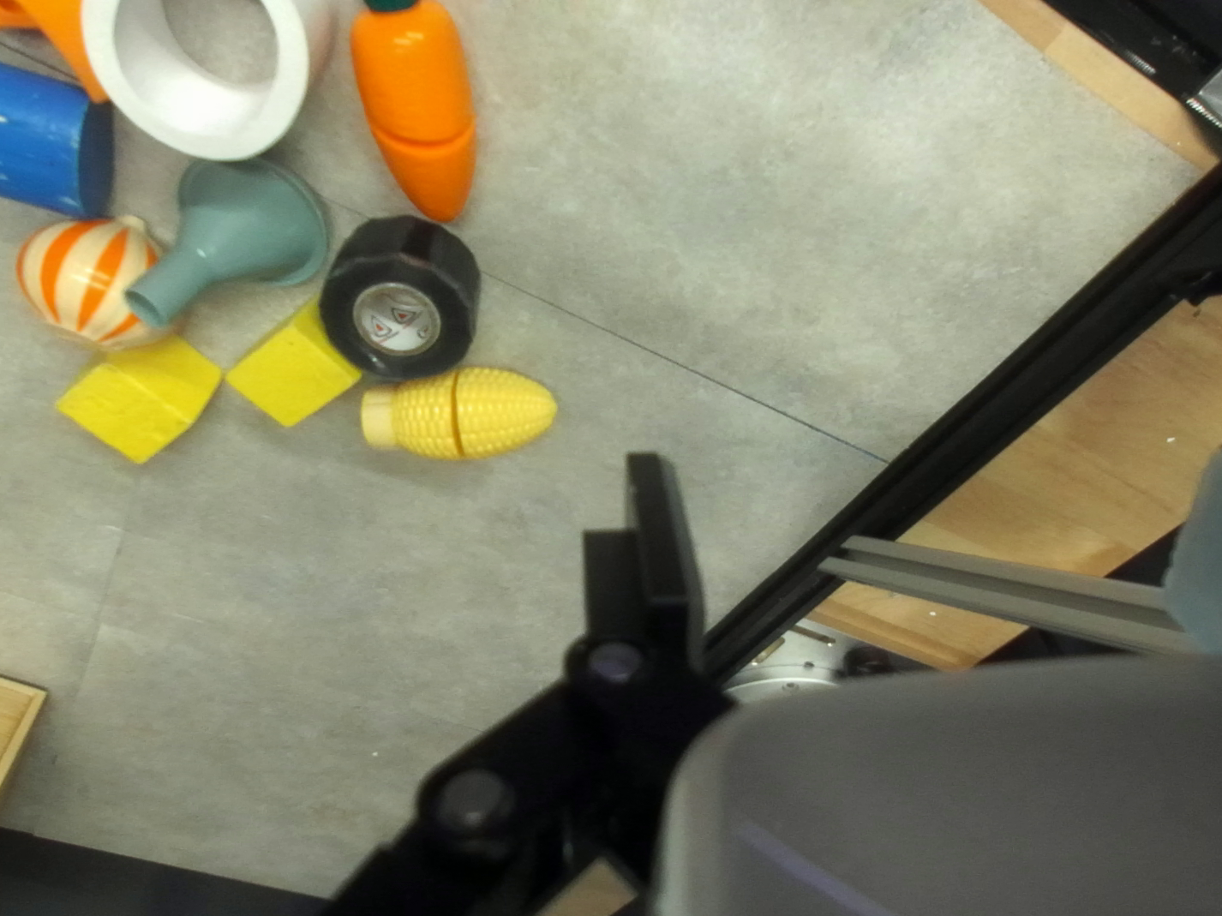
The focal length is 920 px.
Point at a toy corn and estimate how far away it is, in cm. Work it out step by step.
Location: (458, 414)
Edges: (362, 413), (556, 413)
Span in the image = 556 - 362 = 194 px
Actual span ~ 7.8 cm
Depth = focal length * actual span / span in the image = 920 * 7.8 / 194 = 37.0 cm
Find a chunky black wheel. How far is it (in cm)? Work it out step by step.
Location: (402, 299)
Edges: (326, 279), (475, 316)
Span in the image = sqrt((475 - 326)**2 + (316 - 279)**2) = 154 px
Actual span ~ 5.3 cm
Depth = focal length * actual span / span in the image = 920 * 5.3 / 154 = 31.7 cm
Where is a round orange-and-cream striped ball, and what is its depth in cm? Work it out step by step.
Location: (88, 278)
Edges: (84, 221), (94, 343)
Span in the image = sqrt((94 - 84)**2 + (343 - 221)**2) = 122 px
Actual span ~ 4.1 cm
Depth = focal length * actual span / span in the image = 920 * 4.1 / 122 = 30.9 cm
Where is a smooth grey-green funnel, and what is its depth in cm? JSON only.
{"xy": [249, 231], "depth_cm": 32.1}
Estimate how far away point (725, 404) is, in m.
0.40
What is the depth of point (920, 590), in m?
0.36
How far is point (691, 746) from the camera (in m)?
0.08
